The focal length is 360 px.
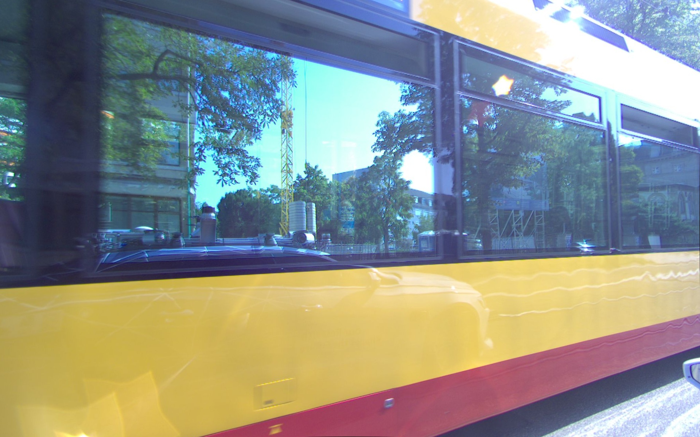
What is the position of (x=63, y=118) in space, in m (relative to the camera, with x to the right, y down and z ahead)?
(-1.01, -0.35, 1.26)

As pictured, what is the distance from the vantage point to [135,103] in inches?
136

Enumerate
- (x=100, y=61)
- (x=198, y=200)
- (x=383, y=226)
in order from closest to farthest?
(x=100, y=61)
(x=383, y=226)
(x=198, y=200)

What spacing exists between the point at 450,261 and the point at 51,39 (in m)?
2.03

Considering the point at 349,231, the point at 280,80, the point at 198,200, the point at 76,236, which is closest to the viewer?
the point at 76,236

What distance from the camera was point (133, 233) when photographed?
135cm

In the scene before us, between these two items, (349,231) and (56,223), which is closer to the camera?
(56,223)

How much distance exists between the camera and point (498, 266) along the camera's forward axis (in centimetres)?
229

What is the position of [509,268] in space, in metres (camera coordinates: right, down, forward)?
(1.02, 0.30, 2.33)

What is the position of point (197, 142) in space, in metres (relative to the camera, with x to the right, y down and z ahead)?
(-1.63, -0.80, 3.79)

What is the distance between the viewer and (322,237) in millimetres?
2524

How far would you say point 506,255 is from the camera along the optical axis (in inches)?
91.2

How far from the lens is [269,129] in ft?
5.41

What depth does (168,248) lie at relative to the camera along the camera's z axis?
12.2ft

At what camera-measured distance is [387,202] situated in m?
1.98

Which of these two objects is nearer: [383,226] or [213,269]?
[383,226]

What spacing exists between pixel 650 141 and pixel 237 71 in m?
7.12

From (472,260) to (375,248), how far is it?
644 mm

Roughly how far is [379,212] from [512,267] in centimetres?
100

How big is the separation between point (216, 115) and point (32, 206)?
2806mm

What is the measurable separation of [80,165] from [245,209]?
1.91ft

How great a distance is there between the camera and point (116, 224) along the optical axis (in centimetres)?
135

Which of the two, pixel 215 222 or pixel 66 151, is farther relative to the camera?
pixel 215 222
